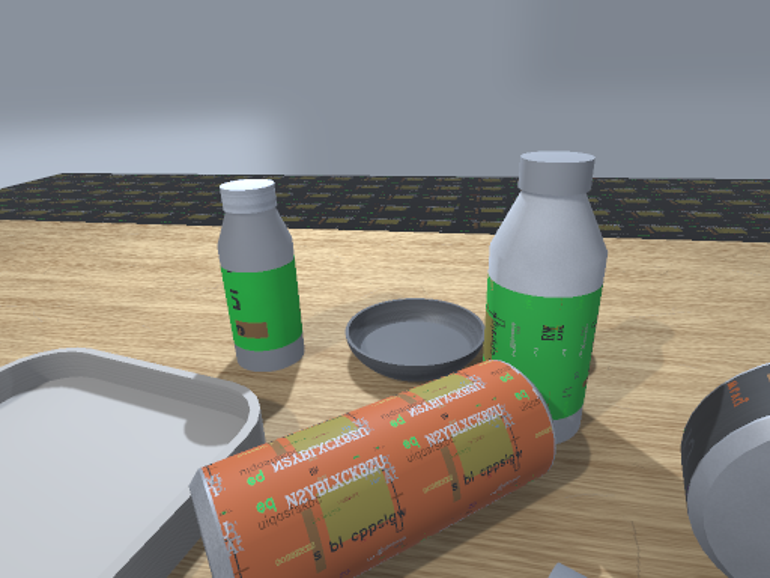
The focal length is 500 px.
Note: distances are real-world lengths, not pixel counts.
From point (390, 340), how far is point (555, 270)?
0.147 m.
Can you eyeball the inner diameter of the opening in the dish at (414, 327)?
0.084 m.
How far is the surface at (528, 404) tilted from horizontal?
38 degrees.
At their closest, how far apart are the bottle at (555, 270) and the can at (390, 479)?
0.007 m.
